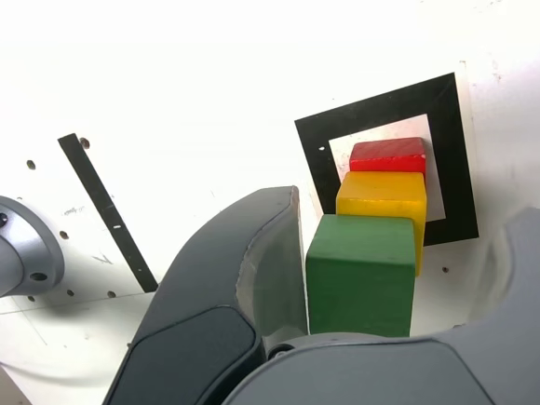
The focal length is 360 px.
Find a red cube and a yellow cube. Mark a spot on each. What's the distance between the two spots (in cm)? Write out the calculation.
Red cube: pixel (402, 154), depth ~ 19.4 cm
Yellow cube: pixel (382, 195), depth ~ 16.7 cm
Difference across the image ~ 3.0 cm
Depth difference = 19.4 - 16.7 = 2.7 cm
Straight-line distance = sqrt(difference across the image**2 + depth difference**2) = sqrt(3.0**2 + 2.7**2) = 4.0 cm
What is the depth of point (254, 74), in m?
0.23
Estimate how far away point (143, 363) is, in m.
0.07
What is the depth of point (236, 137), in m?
0.25
